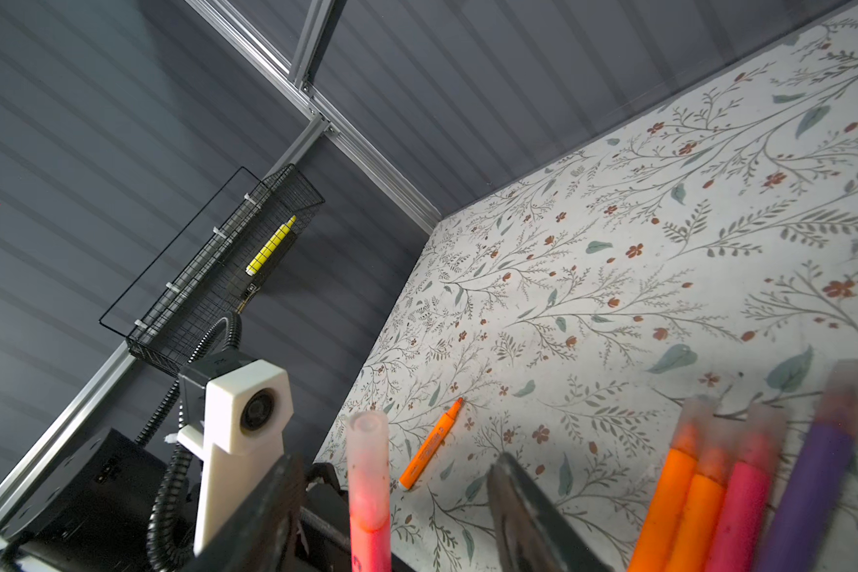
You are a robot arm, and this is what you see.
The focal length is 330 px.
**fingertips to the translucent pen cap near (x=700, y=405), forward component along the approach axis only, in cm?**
about 9.7 cm

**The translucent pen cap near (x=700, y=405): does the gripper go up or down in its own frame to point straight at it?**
down

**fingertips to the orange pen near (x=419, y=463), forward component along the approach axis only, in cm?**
about 19.8 cm

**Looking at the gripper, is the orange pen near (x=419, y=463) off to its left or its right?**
right

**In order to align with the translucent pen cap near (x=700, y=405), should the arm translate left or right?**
right

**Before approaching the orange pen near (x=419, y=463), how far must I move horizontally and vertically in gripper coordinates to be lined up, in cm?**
right by 3.0 cm, down by 26.7 cm

